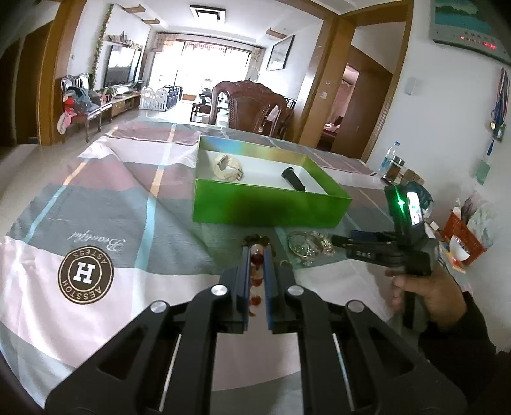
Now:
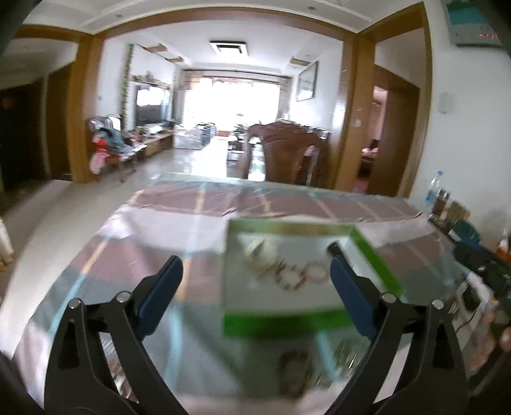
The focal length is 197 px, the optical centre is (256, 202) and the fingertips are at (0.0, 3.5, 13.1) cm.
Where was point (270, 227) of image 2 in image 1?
[234, 147]
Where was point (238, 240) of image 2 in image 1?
[206, 155]
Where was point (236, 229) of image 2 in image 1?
[205, 145]
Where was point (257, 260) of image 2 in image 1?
[223, 169]
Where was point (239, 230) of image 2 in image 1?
[207, 147]
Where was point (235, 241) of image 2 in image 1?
[204, 155]
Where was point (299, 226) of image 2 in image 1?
[258, 148]
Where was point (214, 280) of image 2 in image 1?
[185, 182]
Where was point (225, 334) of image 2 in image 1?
[193, 220]
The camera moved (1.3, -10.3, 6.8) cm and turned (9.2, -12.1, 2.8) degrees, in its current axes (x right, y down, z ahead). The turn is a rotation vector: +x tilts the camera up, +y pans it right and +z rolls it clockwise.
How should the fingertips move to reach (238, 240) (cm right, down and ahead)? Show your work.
In image 1: (206, 155)
Lens distortion: too large to triangulate
Depth by eye ≈ 37.0 cm
Right of the camera ≈ -3.3 cm
Down from the camera ≈ 7.3 cm
Offset = (right, down, depth) - fingertips = (-3.3, 7.3, 37.0) - (0.0, 3.5, 13.1) = (-3.3, 3.8, 23.9) cm
Is that point where the fingertips would close? no
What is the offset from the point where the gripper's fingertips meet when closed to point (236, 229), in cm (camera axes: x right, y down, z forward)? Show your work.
In image 1: (205, 145)
Lens distortion: too large to triangulate
Depth by eye ≈ 37.1 cm
Right of the camera = (x - centre x) · depth / focal length = (236 - 256) · 37.1 / 197 = -3.8 cm
Down from the camera = (y - centre y) · depth / focal length = (229 - 202) · 37.1 / 197 = 5.1 cm
Offset = (right, down, depth) - fingertips = (-3.8, 5.1, 37.1) - (0.0, 3.5, 13.1) = (-3.8, 1.6, 24.0) cm
Is that point where the fingertips would close? no
